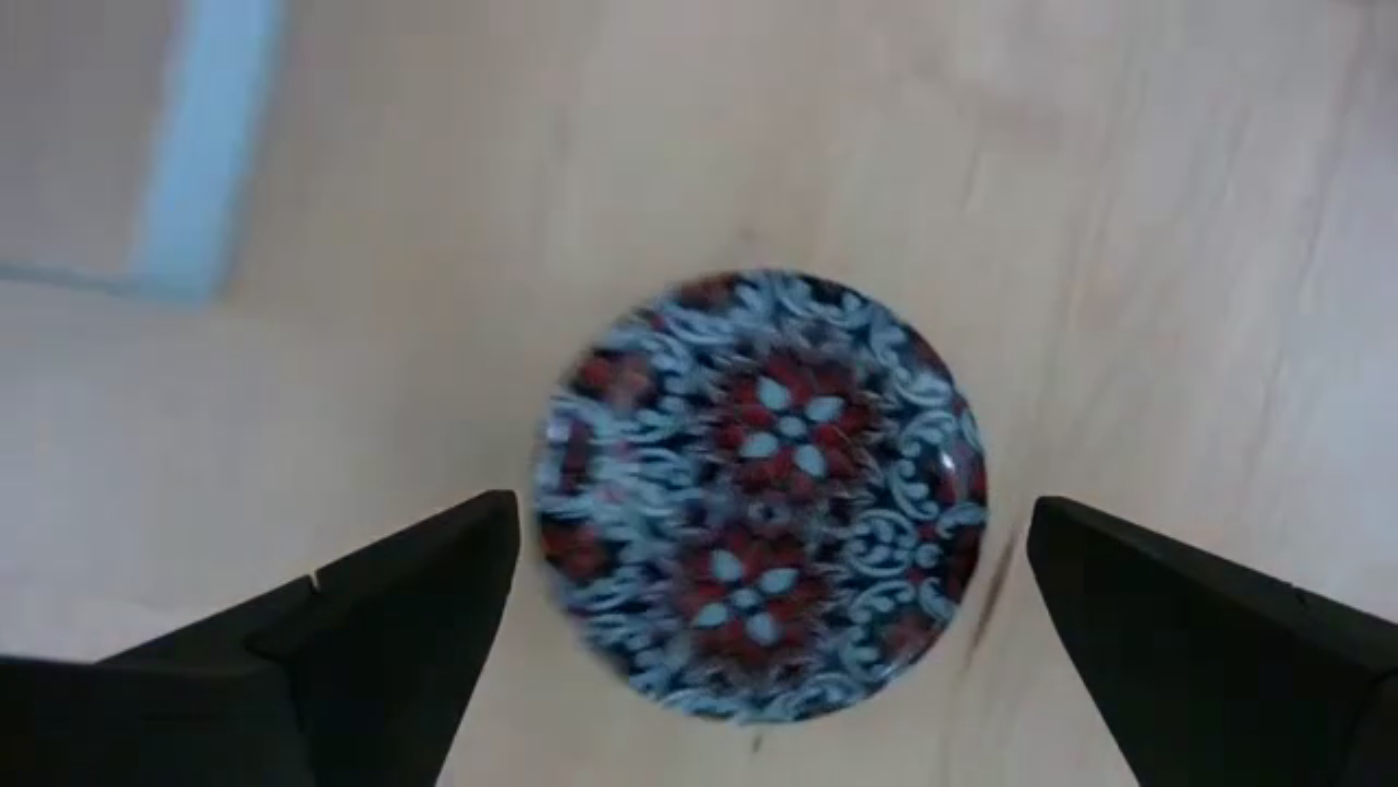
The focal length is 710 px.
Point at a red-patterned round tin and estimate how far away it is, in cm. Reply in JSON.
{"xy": [756, 492], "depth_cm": 9.5}
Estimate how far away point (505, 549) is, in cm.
10.3
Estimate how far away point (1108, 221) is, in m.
0.137
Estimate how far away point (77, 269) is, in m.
0.133
